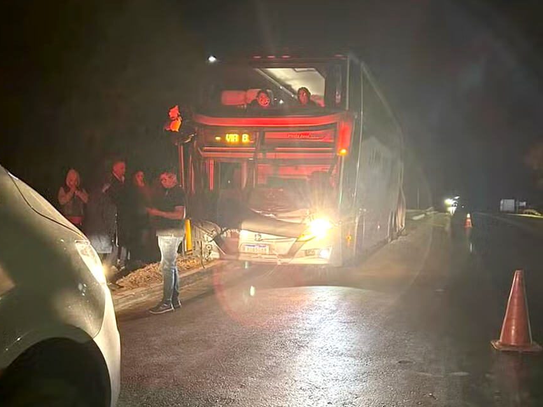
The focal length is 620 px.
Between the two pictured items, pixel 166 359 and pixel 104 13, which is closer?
pixel 166 359

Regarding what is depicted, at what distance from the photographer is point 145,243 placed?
381 inches

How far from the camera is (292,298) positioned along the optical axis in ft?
31.6

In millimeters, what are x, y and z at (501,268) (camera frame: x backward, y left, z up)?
(-14575, -5429, -1522)

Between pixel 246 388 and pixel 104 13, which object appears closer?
pixel 246 388

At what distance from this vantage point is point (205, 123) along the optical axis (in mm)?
11712

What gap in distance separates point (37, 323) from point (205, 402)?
2.51m

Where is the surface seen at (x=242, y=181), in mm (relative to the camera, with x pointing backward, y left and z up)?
(-11820, 556, 418)

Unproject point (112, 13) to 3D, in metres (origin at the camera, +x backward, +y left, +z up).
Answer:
(-12.58, 3.20, 3.85)

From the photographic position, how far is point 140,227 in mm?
9063

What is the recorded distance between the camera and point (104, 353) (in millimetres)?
3093

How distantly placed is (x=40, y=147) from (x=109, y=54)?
101 inches

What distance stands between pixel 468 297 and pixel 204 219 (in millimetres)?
4951

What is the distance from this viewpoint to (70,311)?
286cm

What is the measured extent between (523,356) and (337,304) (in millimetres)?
3129

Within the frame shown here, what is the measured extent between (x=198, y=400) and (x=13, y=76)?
8.11 m

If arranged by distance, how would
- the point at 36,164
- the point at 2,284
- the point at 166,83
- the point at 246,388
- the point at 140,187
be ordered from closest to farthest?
the point at 2,284 < the point at 246,388 < the point at 140,187 < the point at 36,164 < the point at 166,83

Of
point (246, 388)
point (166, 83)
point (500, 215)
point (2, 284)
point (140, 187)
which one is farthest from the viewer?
point (500, 215)

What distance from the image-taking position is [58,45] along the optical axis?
11502 mm

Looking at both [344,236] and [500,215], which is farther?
[500,215]

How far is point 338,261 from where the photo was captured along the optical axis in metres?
11.8

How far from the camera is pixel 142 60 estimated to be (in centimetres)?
1372

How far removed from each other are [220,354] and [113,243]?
402cm
